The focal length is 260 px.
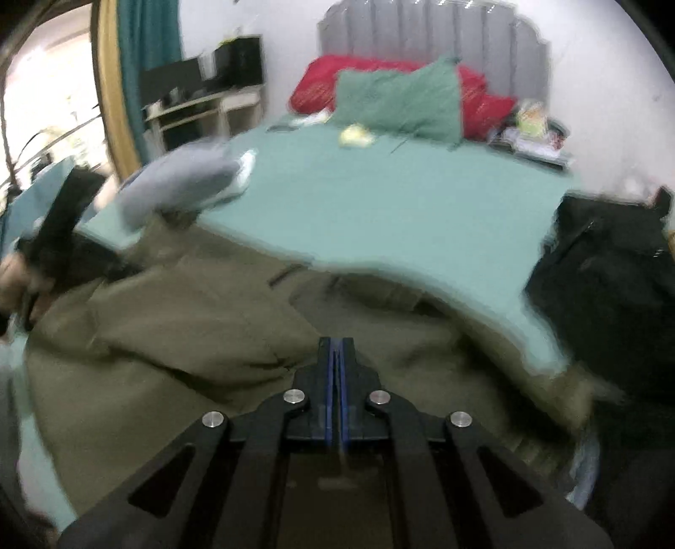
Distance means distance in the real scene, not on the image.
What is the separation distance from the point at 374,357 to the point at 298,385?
0.361 ft

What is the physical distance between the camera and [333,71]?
1032mm

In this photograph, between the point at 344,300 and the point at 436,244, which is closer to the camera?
the point at 344,300

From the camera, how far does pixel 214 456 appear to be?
0.160ft

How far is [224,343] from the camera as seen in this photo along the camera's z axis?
0.563 feet

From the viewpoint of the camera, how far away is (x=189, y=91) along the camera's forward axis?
127.2 cm

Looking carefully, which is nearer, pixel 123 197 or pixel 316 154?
pixel 123 197

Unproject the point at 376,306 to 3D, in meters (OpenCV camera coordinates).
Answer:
(0.036, 0.022, 0.225)

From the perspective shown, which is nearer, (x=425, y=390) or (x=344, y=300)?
(x=425, y=390)

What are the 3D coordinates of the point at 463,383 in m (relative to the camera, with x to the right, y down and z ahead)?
(0.095, 0.076, 0.167)

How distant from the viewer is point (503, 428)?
5.41 inches

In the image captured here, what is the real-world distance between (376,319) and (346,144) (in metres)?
0.69

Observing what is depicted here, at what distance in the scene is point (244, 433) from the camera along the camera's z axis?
0.203 ft

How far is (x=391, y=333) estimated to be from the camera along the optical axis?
0.656 ft

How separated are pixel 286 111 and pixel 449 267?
1904 mm

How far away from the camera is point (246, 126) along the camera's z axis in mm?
1674

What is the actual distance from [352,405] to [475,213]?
440 millimetres

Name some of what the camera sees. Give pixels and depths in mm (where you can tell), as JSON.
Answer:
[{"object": "grey headboard", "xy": [430, 38]}, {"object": "green pillow", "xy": [396, 101], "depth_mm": 782}]
